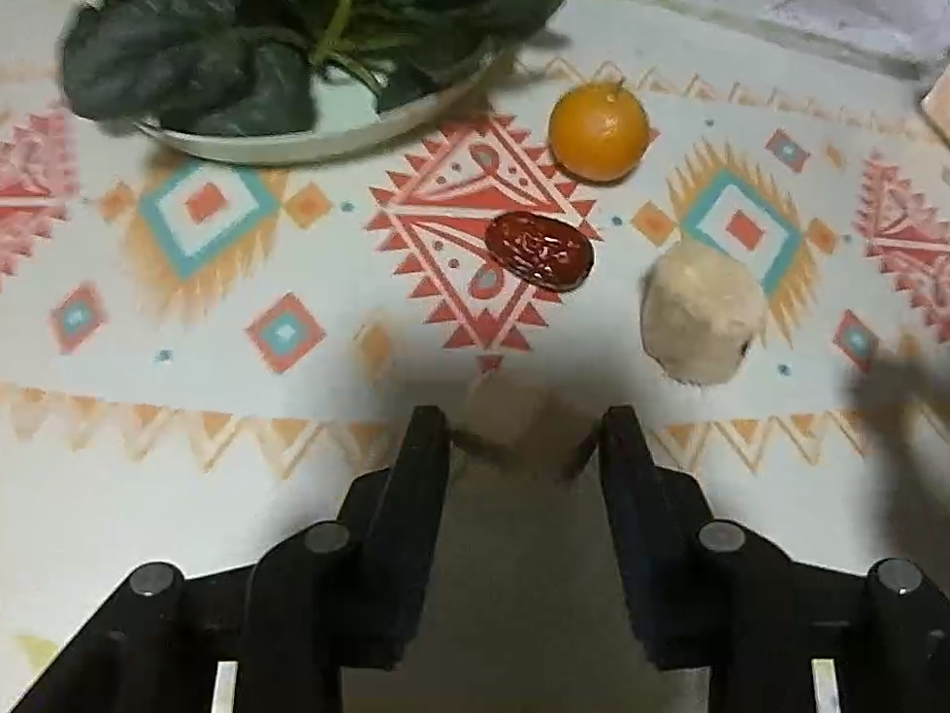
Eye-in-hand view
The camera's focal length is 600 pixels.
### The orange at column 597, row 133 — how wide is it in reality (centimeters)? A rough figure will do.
Probably around 3 centimeters.

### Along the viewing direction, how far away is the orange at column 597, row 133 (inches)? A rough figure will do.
Looks like 7 inches.

